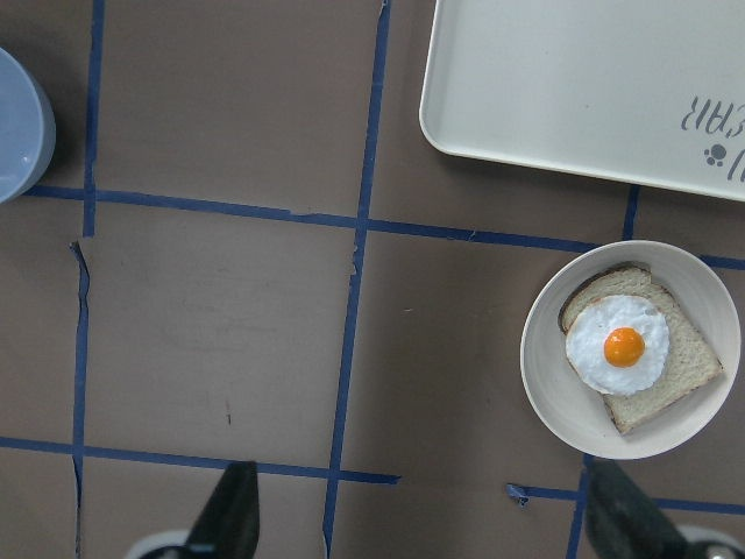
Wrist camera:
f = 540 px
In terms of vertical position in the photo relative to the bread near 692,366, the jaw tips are further down.
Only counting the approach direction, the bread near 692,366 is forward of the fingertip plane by 13 inches.
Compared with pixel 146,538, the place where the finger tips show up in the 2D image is higher.
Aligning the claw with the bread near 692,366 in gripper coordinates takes 11 inches right and 2 inches down.
